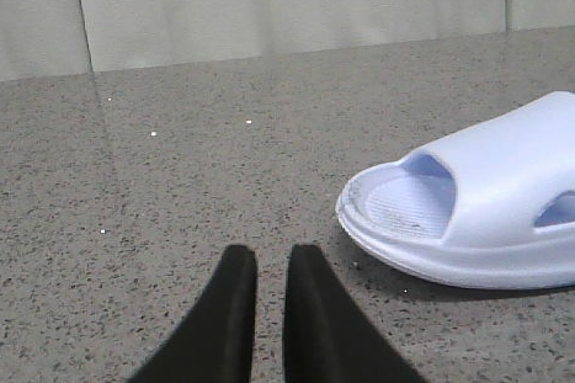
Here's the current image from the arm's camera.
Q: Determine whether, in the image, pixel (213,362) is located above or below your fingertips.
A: below
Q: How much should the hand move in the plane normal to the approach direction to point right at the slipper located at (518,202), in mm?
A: right 102, then down 48
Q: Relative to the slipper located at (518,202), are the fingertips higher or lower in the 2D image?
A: lower
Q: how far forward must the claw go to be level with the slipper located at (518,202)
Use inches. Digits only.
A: 4.8
